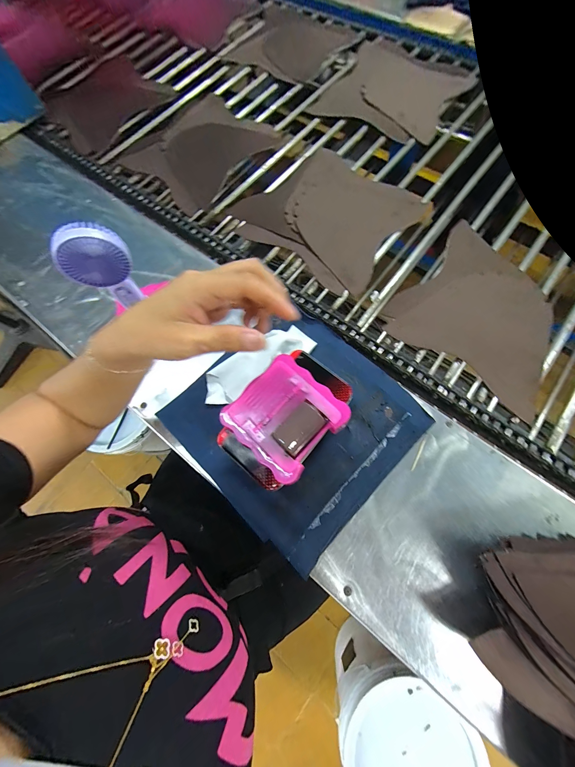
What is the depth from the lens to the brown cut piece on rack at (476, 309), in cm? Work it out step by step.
Opposite edges: (391, 298), (531, 421)
True size across the line of sight ≈ 32.9 cm
Size in pixels = sqrt((531 - 391)^2 + (421 - 298)^2) = 186 px
Focal length ≈ 270 px
Depth = focal length * true size / size in pixels = 270 * 32.9 / 186 = 47.8 cm
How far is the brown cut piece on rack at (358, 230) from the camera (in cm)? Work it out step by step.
Opposite edges: (314, 152), (402, 231)
True size across the line of sight ≈ 24.4 cm
Size in pixels = sqrt((402 - 314)^2 + (231 - 152)^2) = 118 px
Depth = focal length * true size / size in pixels = 270 * 24.4 / 118 = 55.8 cm
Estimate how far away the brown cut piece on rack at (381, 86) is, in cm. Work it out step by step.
Opposite edges: (309, 111), (475, 77)
True size across the line of sight ≈ 42.2 cm
Size in pixels = sqrt((475 - 309)^2 + (111 - 77)^2) = 169 px
Depth = focal length * true size / size in pixels = 270 * 42.2 / 169 = 67.4 cm
